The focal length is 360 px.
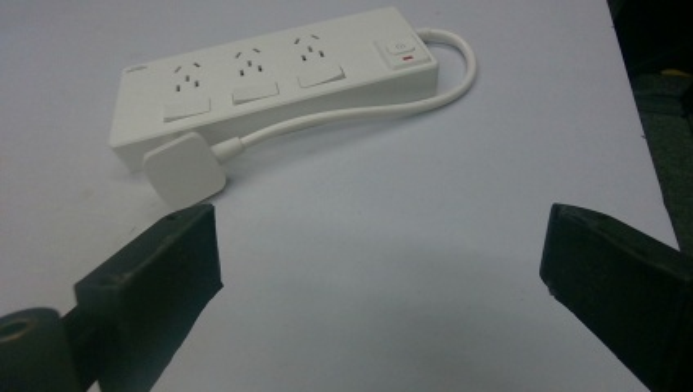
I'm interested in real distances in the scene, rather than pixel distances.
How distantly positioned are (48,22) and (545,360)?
522 mm

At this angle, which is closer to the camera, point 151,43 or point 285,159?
point 285,159

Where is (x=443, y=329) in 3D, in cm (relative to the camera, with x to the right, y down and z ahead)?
(4.3, 5.9, 15.6)

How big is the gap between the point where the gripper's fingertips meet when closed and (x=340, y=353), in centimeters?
7.6

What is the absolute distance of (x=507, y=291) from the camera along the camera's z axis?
0.164 meters

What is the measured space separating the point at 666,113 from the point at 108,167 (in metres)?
1.365

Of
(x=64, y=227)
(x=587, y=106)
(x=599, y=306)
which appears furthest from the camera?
(x=587, y=106)

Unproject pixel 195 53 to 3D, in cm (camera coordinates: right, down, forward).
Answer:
(-11.3, -10.7, 26.5)

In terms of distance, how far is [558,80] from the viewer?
0.811 ft

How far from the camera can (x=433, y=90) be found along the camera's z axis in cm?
24.4

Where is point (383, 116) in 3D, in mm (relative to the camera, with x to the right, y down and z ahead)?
(24, -51, 229)

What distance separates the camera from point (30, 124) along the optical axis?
0.272 meters

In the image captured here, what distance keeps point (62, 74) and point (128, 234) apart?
210 mm

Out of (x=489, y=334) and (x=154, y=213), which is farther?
(x=154, y=213)

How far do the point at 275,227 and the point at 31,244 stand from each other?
0.143 metres

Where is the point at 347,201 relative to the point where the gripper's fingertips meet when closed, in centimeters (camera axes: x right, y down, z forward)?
(-0.8, -0.3, 8.9)

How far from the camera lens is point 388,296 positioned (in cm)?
16.7

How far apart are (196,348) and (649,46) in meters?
1.401

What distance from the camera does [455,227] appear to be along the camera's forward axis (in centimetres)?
18.6

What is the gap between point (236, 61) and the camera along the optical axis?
0.253 metres

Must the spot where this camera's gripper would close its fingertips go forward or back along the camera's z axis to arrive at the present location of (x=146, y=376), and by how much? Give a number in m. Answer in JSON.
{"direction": "back", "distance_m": 0.047}

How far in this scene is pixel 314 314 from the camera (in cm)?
16.5

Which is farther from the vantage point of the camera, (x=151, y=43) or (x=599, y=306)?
(x=151, y=43)

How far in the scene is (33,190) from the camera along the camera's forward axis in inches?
9.05

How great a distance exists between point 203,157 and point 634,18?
4.327 feet

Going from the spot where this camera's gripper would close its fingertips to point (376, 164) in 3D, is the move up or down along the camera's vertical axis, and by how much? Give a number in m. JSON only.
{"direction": "up", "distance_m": 0.026}

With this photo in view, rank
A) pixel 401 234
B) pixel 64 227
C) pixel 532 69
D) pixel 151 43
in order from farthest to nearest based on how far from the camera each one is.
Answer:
pixel 151 43 > pixel 532 69 > pixel 64 227 > pixel 401 234
